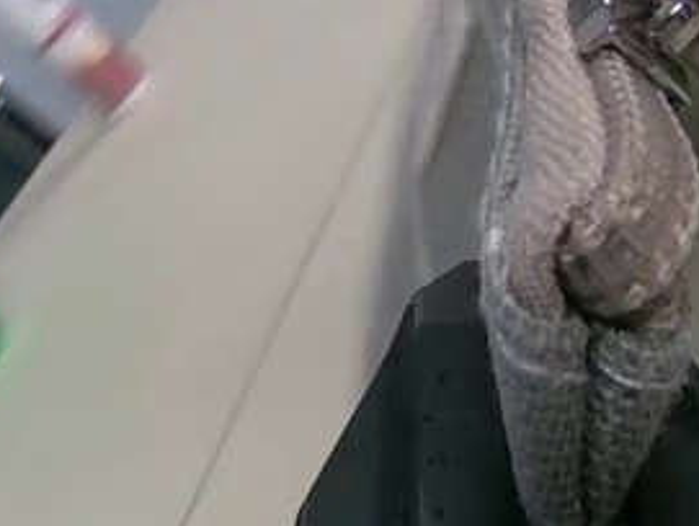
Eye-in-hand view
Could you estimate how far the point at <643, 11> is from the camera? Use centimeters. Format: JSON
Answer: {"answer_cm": 7.4}
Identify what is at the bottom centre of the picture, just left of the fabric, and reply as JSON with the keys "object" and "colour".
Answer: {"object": "angular part, probably a gripper finger", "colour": "black"}
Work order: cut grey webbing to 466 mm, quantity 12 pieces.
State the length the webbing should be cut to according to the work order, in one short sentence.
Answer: The webbing should be cut to 466 mm.
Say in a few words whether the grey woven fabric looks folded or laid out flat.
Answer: Folded
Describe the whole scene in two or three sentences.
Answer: A bunched piece of grey woven fabric with shiny metal hardware at its top fills the right side, in front of a black angular part. Behind it is a pale, cream-coloured surface with a thin line running across it. A blurry red and white object sits in the upper left corner, and a faint green glow shows at the left edge.
